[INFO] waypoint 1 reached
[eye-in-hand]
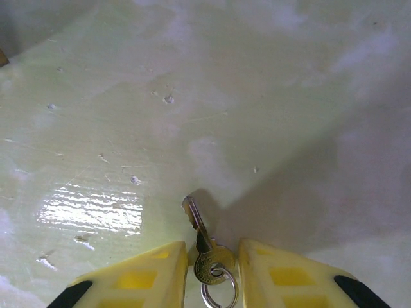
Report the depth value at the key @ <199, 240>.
Around 92 millimeters.
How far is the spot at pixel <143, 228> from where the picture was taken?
Its depth is about 93 millimeters.
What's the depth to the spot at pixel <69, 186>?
92 millimeters.
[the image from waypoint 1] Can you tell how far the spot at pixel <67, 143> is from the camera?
It's 90 millimeters away.
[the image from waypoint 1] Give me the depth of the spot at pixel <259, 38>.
Somewhere near 83 millimeters.
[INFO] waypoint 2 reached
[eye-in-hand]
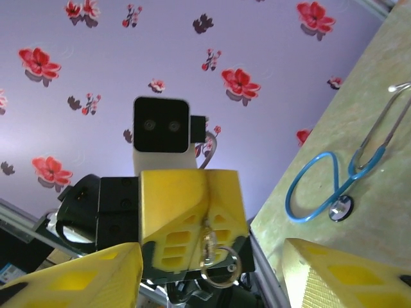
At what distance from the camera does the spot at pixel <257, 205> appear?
Roughly 738 millimeters from the viewpoint.
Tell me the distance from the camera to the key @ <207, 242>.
Looks like 114 millimeters.
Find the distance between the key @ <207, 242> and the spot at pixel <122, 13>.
roughly 735 millimeters
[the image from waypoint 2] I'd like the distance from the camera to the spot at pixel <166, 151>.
It's roughly 187 millimeters from the lens.
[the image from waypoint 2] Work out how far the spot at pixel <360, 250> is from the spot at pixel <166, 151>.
I get 287 millimeters.
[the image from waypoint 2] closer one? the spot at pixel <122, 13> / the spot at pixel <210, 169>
The spot at pixel <210, 169>.
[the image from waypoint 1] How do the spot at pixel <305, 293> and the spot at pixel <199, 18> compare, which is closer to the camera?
It looks like the spot at pixel <305, 293> is nearer.
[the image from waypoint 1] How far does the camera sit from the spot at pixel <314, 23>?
The depth is 82 millimeters.
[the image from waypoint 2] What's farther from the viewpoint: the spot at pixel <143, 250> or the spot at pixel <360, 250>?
the spot at pixel <360, 250>
